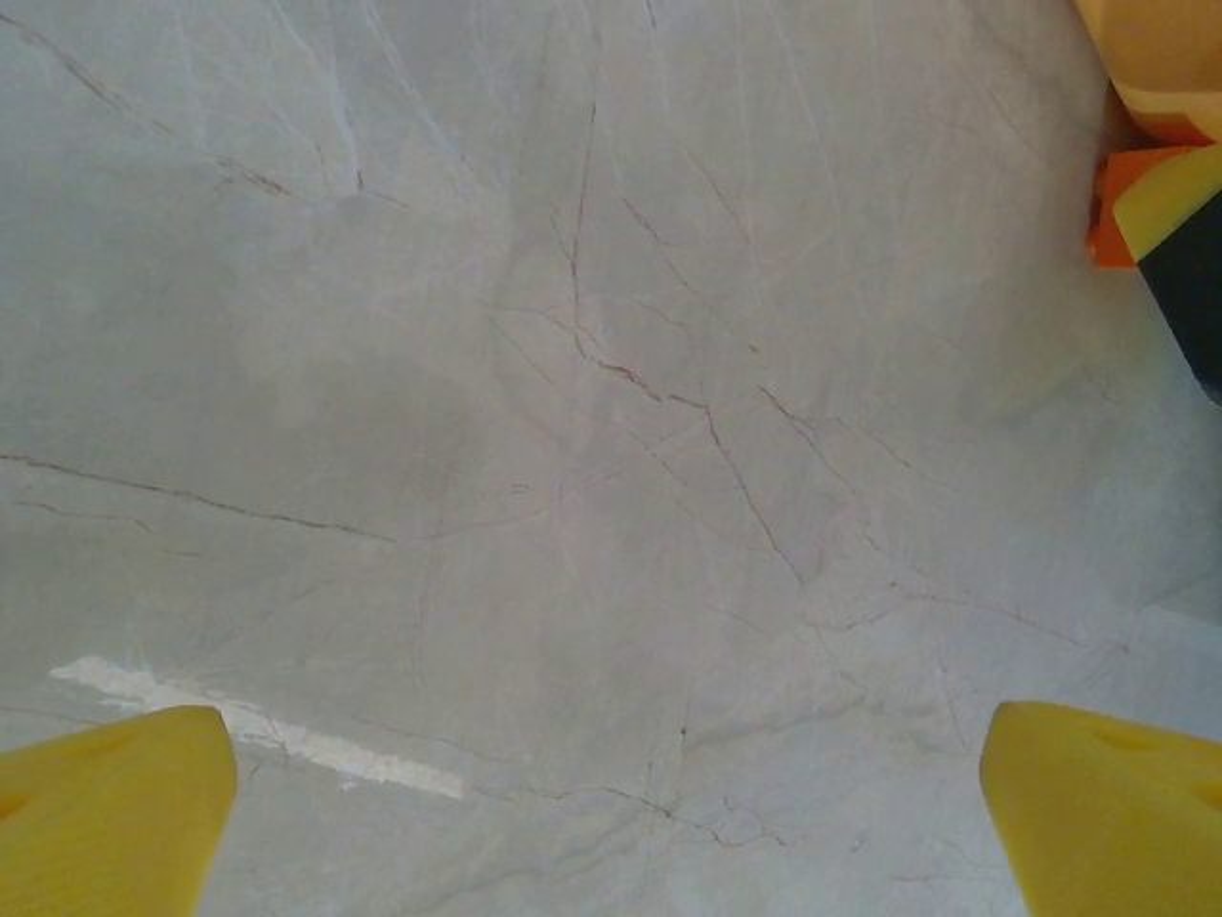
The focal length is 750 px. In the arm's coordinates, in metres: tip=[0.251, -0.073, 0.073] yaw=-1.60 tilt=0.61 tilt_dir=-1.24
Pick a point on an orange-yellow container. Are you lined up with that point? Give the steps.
Orange-yellow container: pixel (1159, 46)
Spot straight below the gripper: (435, 587)
Offset right in the image ≈ 0.180 m
Offset up in the image ≈ 0.108 m
Image right, in the arm's axes = (cos(yaw), sin(yaw)) = (cos(-1.60), sin(-1.60)) = (-0.029, -1.000)
Image up, in the arm's axes = (-sin(yaw), cos(yaw)) = (1.000, -0.029)
Move = offset right * image right + offset up * image up = 0.180 * (-0.029, -1.000) + 0.108 * (1.000, -0.029) = (0.103, -0.183) m
Goal = tip + move = (0.251, -0.073) + (0.103, -0.183) = (0.354, -0.256) m
Length of the move = sqrt(0.103^2 + (-0.183)^2) = 0.210 m
Lined up (within 0.02 m)? 0.210 >= 0.02, so no
